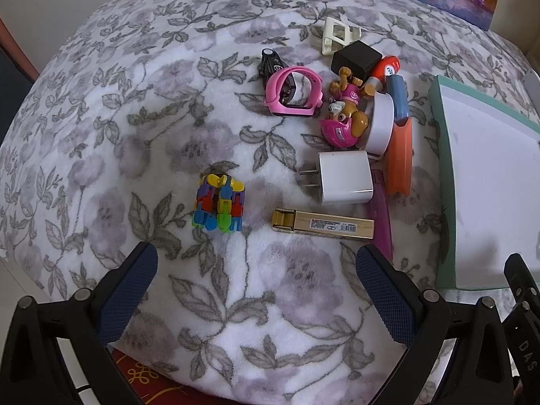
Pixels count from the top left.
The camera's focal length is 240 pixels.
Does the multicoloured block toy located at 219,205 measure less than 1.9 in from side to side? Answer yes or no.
Yes
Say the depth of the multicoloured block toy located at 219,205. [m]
0.172 m
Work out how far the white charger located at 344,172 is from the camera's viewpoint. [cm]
17.6 cm
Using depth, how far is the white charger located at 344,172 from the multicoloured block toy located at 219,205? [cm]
9.8 cm
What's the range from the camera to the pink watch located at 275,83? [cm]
19.3 cm
